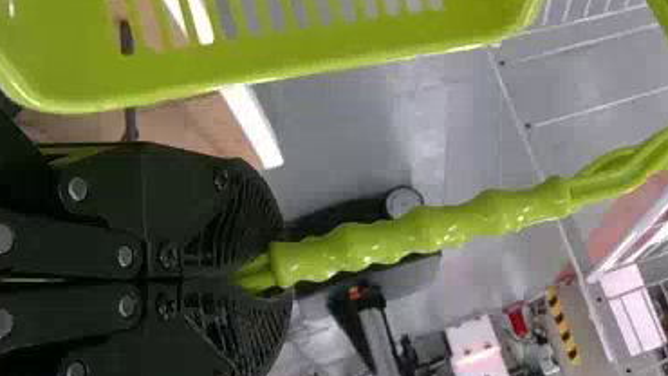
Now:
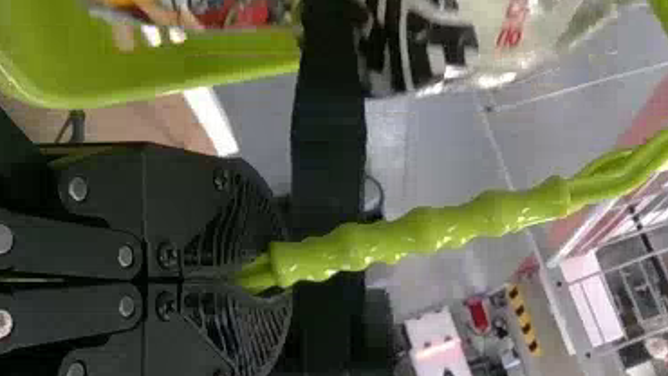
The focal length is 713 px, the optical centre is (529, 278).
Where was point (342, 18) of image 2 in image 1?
moved
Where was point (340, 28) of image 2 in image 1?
moved
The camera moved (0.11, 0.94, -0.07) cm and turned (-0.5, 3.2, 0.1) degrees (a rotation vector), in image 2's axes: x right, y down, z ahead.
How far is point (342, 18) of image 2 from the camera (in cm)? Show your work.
In image 1: it moved, so can't triangulate
Depth ≈ 20.5 cm
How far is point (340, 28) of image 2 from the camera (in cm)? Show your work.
In image 1: it moved, so can't triangulate
Depth ≈ 20.5 cm
